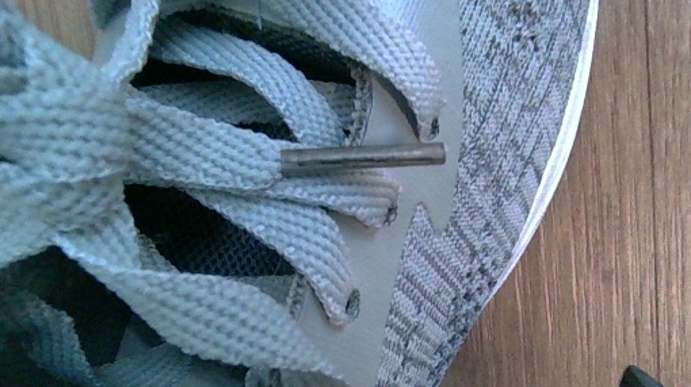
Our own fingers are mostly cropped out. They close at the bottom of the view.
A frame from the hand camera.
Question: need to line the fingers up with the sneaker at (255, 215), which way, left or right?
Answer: Left.

